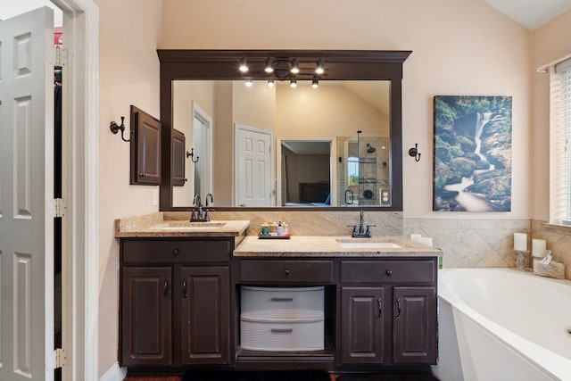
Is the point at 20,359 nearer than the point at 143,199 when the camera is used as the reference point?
Yes

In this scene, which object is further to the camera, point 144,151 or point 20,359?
point 144,151

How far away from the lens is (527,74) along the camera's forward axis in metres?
2.47

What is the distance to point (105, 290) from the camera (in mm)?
1699

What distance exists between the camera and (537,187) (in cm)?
241

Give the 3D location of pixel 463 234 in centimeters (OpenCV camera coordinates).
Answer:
(158, 39, 246)

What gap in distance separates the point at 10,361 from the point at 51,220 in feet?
2.79

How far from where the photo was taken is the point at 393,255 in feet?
6.08

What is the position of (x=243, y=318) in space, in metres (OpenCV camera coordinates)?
(-0.30, 0.91, 1.98)

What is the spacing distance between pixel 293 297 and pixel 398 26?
2.47m

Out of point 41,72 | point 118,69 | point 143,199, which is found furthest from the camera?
point 143,199

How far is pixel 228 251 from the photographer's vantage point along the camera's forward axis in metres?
1.87

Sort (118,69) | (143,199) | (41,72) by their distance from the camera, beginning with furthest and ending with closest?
(143,199) → (118,69) → (41,72)

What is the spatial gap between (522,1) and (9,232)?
3973 millimetres

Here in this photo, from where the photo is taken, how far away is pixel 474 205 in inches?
96.4

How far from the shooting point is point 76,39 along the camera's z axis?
4.97 feet

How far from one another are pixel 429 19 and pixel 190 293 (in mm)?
2998

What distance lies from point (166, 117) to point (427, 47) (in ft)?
7.85

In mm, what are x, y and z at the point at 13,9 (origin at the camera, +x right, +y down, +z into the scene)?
(-2140, -1427, 2186)

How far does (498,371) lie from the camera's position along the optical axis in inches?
54.2

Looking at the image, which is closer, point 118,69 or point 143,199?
point 118,69

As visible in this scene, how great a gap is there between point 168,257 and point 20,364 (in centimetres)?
91

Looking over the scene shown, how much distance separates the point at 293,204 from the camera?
2.45 meters
